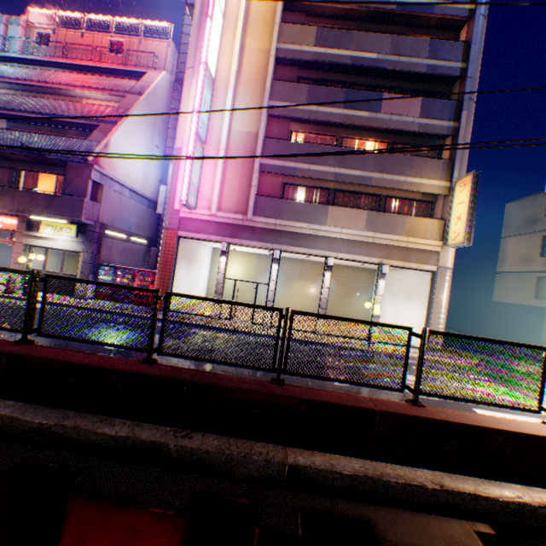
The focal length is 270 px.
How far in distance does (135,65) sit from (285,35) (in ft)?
45.8

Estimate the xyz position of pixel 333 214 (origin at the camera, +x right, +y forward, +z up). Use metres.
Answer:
(3.24, 14.52, 3.11)

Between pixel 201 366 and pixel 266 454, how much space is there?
4.77 meters

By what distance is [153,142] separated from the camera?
19.9 m

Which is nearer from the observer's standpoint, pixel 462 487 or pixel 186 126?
pixel 462 487

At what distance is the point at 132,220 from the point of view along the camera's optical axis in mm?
18734

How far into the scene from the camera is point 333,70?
1580cm

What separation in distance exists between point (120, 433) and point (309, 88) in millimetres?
16764

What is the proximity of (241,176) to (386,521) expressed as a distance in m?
14.6

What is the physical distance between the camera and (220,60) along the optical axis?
49.2 ft

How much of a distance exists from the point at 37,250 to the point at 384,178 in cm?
2039

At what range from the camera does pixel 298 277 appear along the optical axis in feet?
72.8

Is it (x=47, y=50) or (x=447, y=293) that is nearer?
(x=447, y=293)

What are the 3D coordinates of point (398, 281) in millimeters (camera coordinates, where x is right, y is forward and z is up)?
(8635, 18734, -615)

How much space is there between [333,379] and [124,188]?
17.9 metres

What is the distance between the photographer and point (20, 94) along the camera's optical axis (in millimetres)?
20062

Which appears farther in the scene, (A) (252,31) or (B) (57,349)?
(A) (252,31)

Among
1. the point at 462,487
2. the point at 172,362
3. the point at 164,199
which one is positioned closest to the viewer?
the point at 462,487

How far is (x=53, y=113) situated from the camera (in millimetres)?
16797

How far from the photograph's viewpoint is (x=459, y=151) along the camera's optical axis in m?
14.2

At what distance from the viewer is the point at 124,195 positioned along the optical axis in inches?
685

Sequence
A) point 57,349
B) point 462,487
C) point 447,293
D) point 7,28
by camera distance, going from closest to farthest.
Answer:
point 462,487 → point 57,349 → point 447,293 → point 7,28

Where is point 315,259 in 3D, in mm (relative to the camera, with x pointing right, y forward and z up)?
(3169, 20484, 992)
